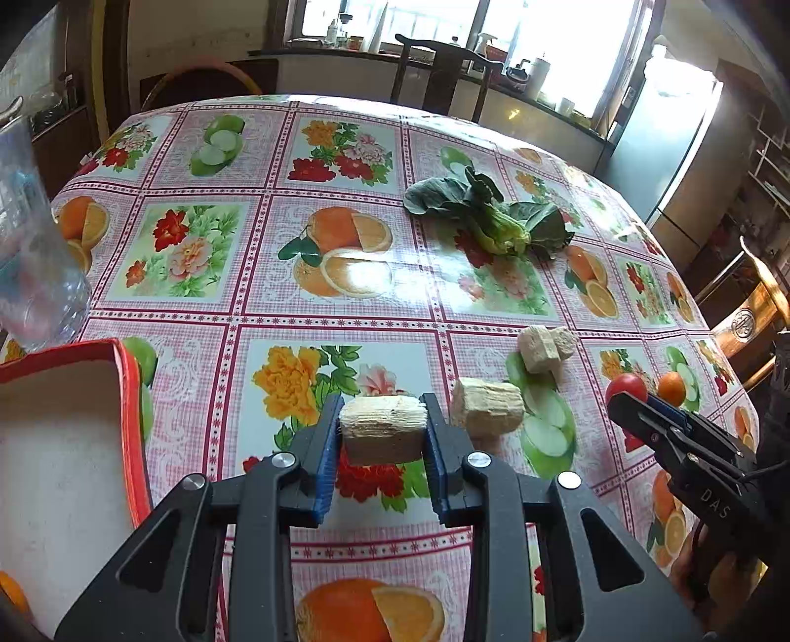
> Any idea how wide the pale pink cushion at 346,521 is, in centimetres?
No pale pink cushion in this image
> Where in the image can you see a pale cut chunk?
382,425
